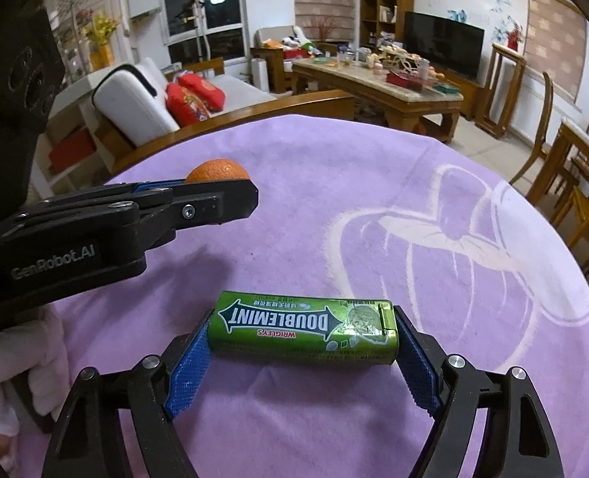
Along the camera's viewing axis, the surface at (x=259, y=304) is 0.100 m out.
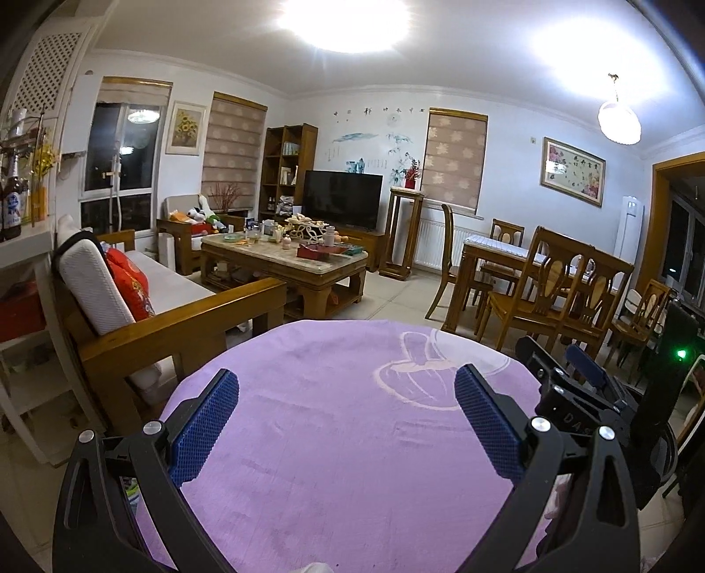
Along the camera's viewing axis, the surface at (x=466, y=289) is 1.991 m out.
